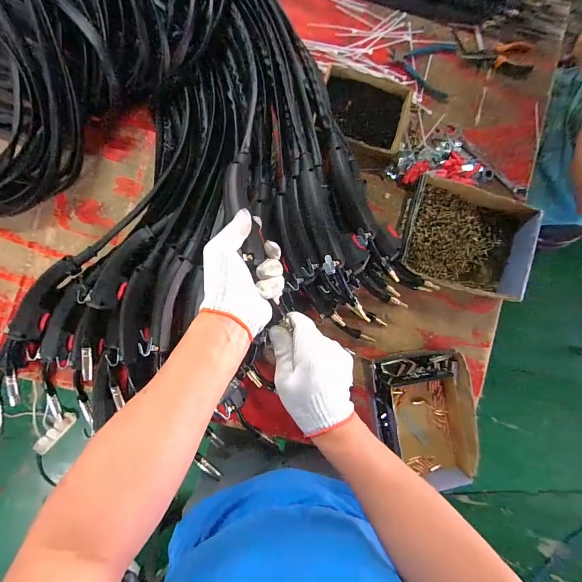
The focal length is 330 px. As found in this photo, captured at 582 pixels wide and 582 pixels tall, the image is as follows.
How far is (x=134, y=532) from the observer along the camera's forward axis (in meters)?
0.287

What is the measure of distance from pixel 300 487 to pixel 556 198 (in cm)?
82.4

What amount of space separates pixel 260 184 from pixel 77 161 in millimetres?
343

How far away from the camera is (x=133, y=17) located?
0.553 metres

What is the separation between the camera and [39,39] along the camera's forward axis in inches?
21.14

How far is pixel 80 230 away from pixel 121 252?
0.142 metres

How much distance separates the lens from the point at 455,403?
2.083 feet

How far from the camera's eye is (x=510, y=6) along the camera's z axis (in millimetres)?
681

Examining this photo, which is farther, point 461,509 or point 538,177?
point 461,509

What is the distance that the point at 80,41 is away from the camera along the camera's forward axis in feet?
1.812

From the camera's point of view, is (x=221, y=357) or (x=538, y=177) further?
(x=538, y=177)

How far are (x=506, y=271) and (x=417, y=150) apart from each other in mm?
311

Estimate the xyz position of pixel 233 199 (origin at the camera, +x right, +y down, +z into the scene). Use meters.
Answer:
(-0.074, -0.118, 0.427)

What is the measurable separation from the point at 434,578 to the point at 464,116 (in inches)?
30.85

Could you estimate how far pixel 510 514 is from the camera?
1.780 meters

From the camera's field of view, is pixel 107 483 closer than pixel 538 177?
Yes

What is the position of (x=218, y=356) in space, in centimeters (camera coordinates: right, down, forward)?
(-7.5, 6.7, 34.2)

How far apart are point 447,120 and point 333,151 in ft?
1.014

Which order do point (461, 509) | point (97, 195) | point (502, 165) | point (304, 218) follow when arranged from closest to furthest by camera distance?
1. point (304, 218)
2. point (97, 195)
3. point (502, 165)
4. point (461, 509)

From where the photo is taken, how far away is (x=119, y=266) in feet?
1.832

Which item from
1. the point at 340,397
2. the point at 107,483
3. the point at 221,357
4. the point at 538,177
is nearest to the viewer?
the point at 107,483

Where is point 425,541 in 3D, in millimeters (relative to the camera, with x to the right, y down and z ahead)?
(138, 257, 340)

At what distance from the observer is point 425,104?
69.9cm
